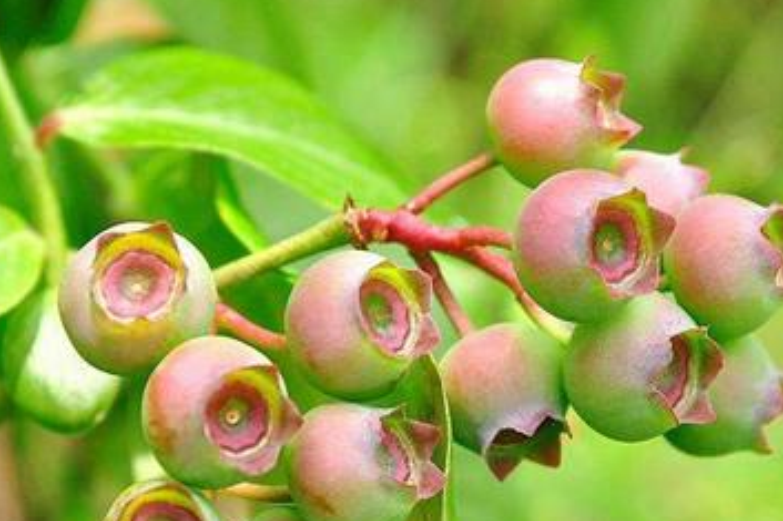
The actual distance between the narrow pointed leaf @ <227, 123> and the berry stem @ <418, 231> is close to 3.9 centimeters.
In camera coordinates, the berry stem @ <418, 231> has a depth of 18.9 centimeters.
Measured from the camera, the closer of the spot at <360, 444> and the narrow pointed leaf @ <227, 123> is the spot at <360, 444>.
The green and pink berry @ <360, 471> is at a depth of 17.7 centimeters.
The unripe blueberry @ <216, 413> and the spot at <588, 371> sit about 2.6 centimeters from each other.
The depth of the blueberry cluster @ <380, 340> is 18.0 centimeters.
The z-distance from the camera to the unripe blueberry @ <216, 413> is 17.7 centimeters.
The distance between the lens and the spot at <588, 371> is 18.4 centimeters.
